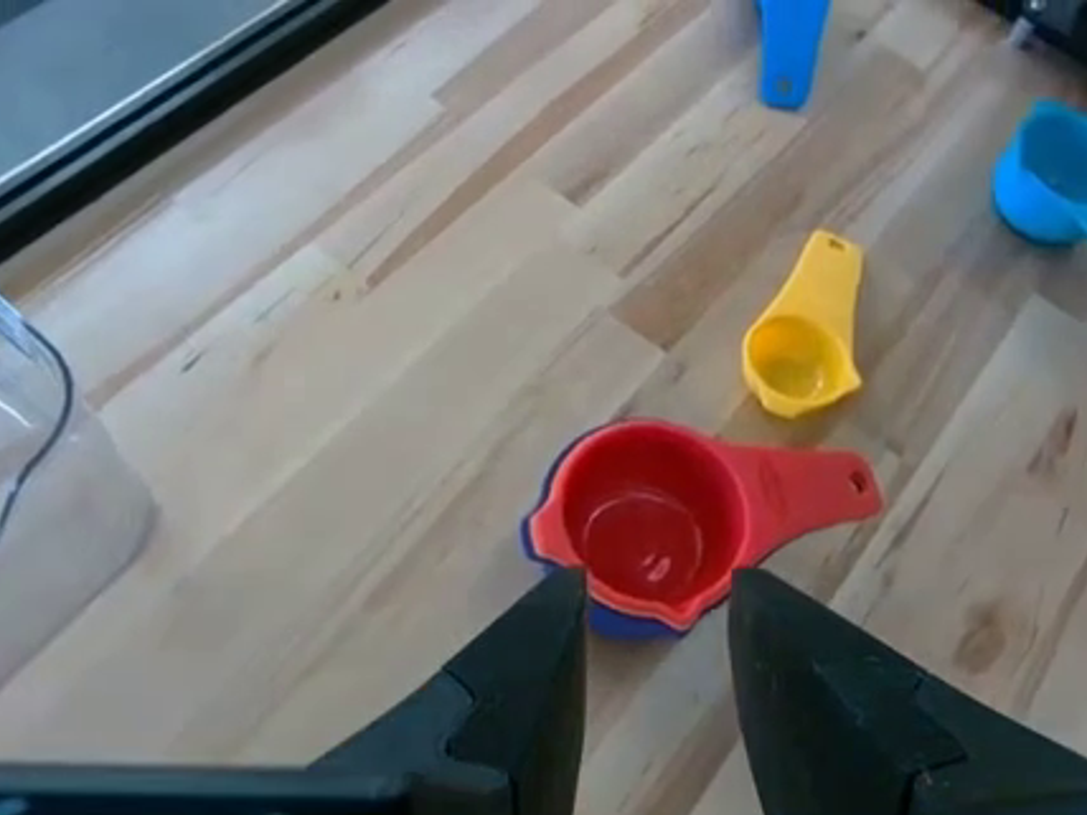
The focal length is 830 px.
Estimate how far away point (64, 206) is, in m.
0.405
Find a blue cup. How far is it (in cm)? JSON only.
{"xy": [1065, 189], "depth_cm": 45.2}
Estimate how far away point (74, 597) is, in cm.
33.6
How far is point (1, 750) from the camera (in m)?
0.310
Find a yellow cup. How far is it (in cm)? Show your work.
Pixel: (801, 371)
Edges: (756, 323), (852, 326)
Apparent span = sqrt((852 - 756)^2 + (326 - 323)^2) = 96 px
Physical span ≈ 4.9 cm
Distance = focal length * physical span / apparent span = 830 * 4.9 / 96 = 42.4 cm
